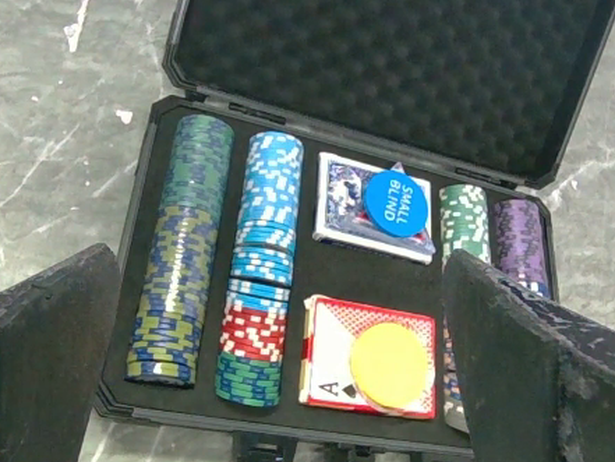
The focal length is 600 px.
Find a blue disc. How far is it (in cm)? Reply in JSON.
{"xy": [393, 198], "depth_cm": 42.0}
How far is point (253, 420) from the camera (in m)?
0.348
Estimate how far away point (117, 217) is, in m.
0.420
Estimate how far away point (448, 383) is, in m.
0.401
